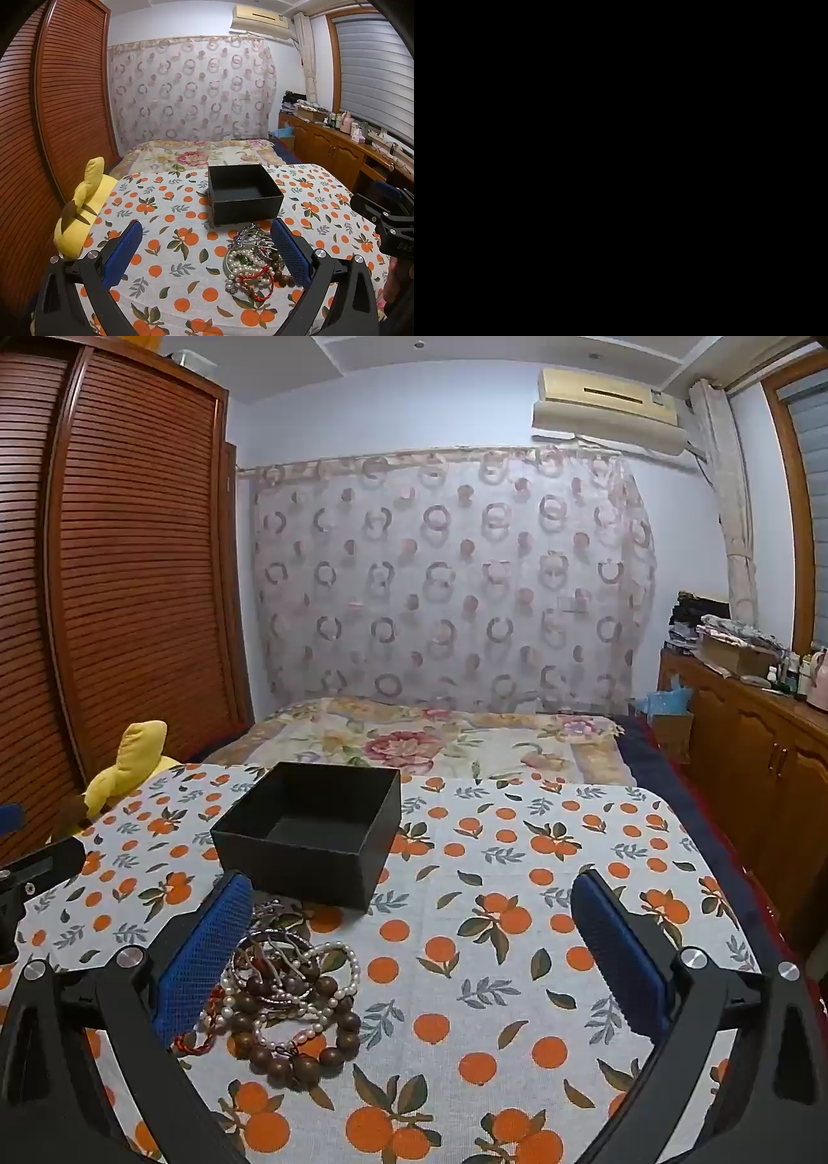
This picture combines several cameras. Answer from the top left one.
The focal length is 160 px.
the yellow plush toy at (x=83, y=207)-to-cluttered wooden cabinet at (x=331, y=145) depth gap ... 78 cm
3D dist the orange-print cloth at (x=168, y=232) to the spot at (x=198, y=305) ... 14 cm
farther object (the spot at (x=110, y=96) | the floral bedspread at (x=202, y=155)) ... The spot at (x=110, y=96)
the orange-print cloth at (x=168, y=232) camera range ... 27 cm
